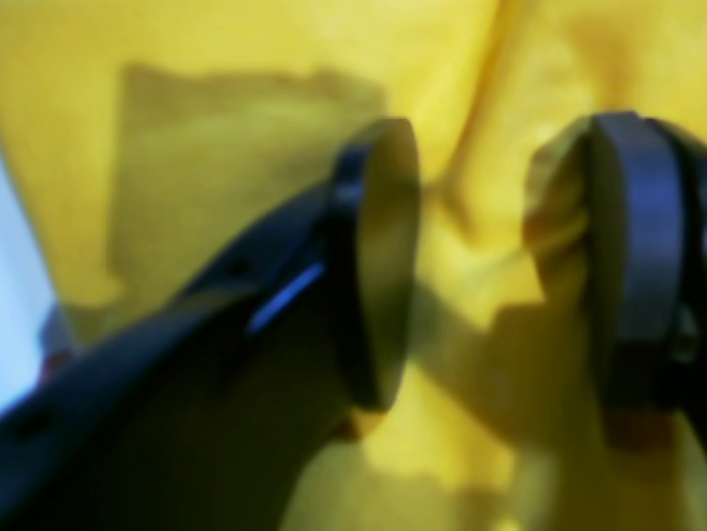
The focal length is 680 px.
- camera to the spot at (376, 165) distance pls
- The camera is 9.6 cm from the spot at (376, 165).
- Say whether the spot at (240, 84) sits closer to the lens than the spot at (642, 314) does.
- no
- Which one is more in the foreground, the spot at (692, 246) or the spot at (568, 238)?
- The closer one is the spot at (692, 246).
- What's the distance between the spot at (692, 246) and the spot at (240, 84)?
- My estimate is 8.3 cm.
